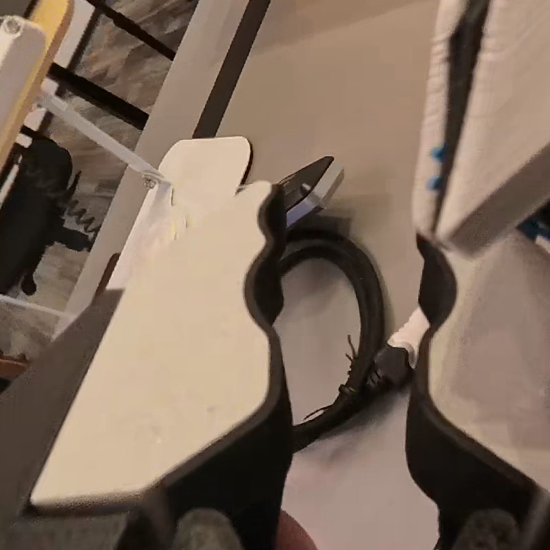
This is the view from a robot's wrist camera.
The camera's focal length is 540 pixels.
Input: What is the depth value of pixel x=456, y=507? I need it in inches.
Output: 2.8 in
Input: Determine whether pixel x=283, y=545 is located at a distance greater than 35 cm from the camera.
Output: no
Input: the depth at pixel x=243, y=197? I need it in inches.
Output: 4.7 in
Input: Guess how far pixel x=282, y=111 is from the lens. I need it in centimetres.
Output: 43.3 cm
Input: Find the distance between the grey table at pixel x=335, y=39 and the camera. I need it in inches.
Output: 16.2 in
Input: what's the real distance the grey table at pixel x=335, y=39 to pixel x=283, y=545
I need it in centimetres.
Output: 35.4 cm
